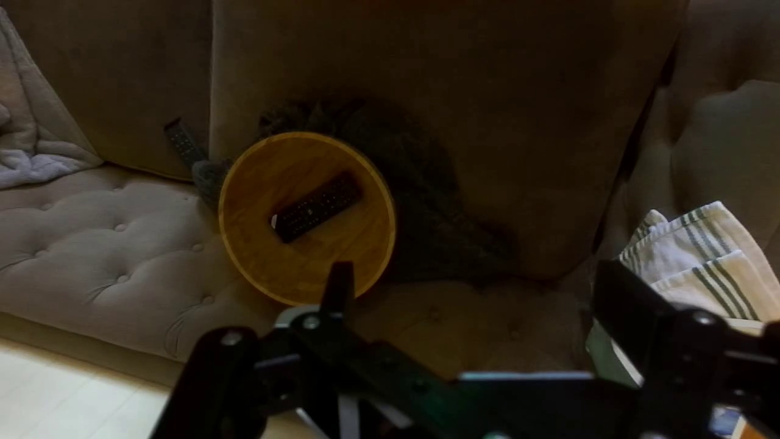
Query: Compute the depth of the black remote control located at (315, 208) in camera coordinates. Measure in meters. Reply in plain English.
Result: Along the camera's viewing axis, the black remote control located at (315, 208) is 0.778 meters out.
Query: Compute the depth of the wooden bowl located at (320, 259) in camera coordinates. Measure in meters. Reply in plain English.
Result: Along the camera's viewing axis, the wooden bowl located at (320, 259) is 0.801 meters out.
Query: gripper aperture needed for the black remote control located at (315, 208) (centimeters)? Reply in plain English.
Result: From the image, the width of the black remote control located at (315, 208) is estimated at 5.7 centimeters.
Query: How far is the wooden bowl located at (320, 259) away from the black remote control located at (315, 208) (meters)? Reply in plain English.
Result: Going straight from the wooden bowl located at (320, 259) to the black remote control located at (315, 208) covers 0.093 meters.
